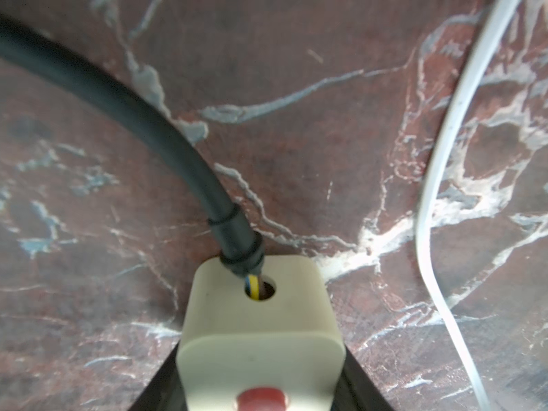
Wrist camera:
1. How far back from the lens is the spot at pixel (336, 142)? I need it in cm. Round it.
8 cm
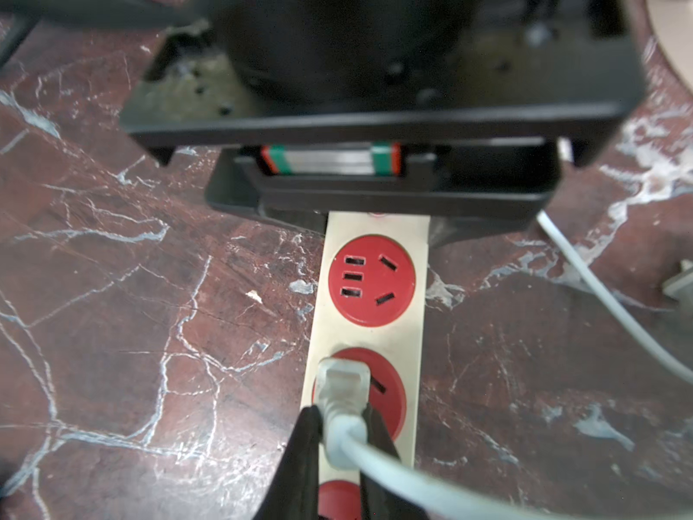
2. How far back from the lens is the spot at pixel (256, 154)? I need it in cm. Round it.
6 cm
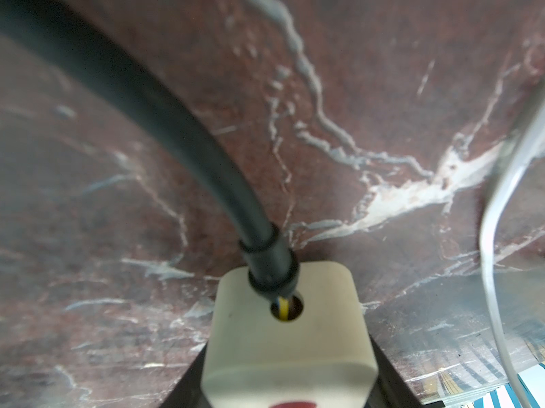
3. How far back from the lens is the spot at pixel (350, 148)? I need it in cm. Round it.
6 cm
